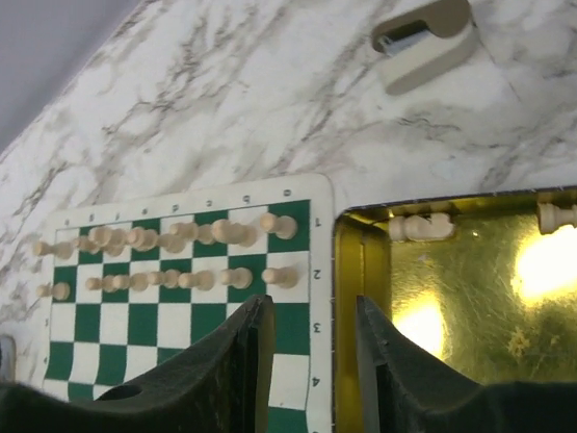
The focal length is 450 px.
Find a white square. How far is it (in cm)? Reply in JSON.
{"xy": [288, 395], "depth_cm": 32.2}
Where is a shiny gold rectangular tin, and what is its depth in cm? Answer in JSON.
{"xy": [573, 304], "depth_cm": 24.7}
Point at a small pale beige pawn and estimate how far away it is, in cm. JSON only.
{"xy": [282, 226], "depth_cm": 32.0}
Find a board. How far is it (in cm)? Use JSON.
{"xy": [101, 355], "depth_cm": 41.2}
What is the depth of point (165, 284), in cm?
37.5
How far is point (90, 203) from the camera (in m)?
0.441
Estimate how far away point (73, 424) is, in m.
0.043
